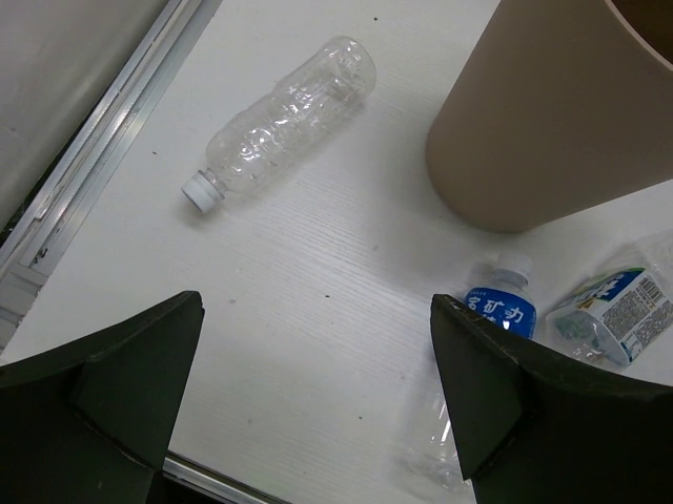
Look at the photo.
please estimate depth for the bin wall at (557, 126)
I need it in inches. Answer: 9.3 in
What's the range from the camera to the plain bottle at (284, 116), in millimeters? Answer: 378 mm
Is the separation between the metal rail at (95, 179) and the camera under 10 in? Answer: No
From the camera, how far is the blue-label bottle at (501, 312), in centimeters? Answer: 35.0 cm
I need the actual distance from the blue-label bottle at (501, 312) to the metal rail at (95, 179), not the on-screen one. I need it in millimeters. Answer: 394 mm
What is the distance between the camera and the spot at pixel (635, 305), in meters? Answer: 0.355 m
